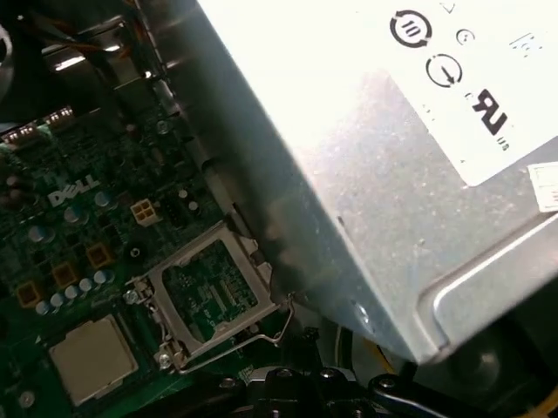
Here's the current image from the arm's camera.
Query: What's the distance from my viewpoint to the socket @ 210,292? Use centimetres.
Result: 17.9 centimetres
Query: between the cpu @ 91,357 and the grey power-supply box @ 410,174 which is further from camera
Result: the cpu
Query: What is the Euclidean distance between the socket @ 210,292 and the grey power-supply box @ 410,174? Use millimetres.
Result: 149 millimetres
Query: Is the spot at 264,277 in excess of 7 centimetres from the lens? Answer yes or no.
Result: yes
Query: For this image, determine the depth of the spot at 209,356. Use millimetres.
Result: 171 millimetres
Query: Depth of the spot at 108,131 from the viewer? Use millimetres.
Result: 190 millimetres
